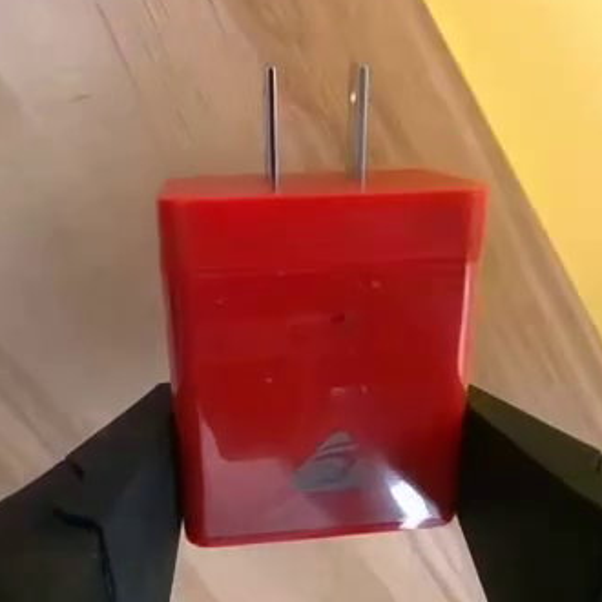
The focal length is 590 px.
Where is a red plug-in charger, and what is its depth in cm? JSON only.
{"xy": [320, 354], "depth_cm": 8.3}
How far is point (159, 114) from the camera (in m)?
0.121
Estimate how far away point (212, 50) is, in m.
0.118
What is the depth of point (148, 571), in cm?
7.7
